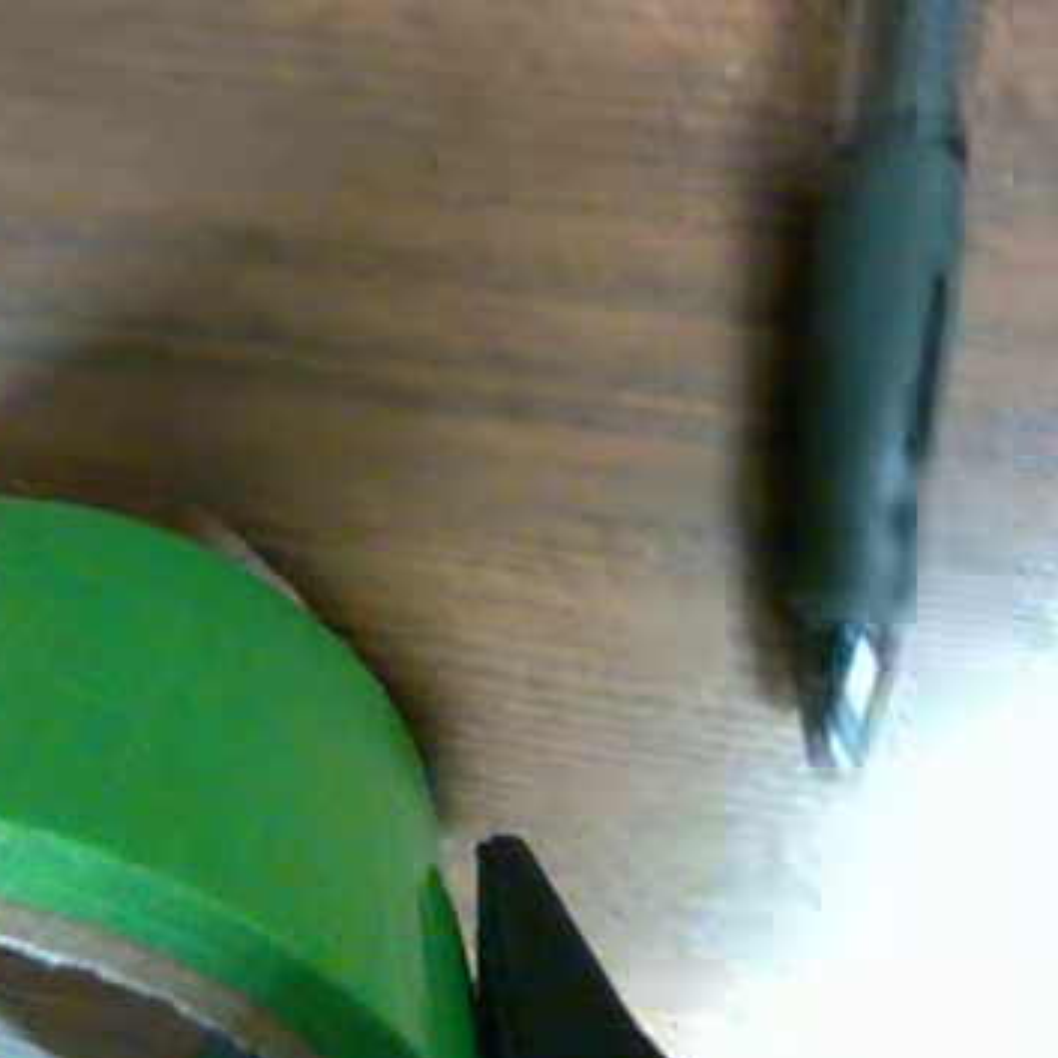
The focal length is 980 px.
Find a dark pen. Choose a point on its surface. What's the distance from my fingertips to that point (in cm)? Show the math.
Where the fingertips would meet: pixel (429, 886), depth ≈ 9.5 cm
Dark pen: pixel (894, 220), depth ≈ 8.6 cm
Ahead = object depth − fingertip depth = 8.6 − 9.5 = -0.9 cm
Right of the fingertips ≈ 4.1 cm
Down from the fingertips ≈ -6.2 cm
Total distance = √(ahead² + right² + down²) = √((-0.9)² + 4.1² + (-6.2)²) = 7.5 cm
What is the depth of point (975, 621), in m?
0.100
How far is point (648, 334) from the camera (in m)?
0.094
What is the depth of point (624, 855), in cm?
11.0
